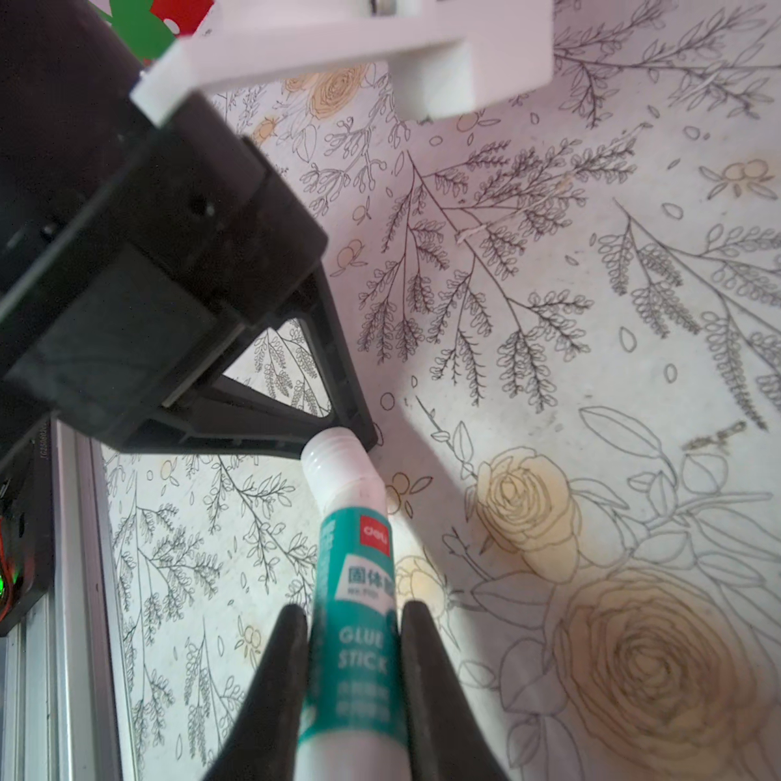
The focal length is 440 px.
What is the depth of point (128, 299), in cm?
6.8
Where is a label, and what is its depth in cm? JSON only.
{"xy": [356, 676], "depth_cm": 7.1}
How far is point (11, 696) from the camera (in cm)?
23.0
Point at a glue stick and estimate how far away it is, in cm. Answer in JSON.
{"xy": [352, 739], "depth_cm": 6.3}
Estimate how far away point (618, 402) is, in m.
0.11
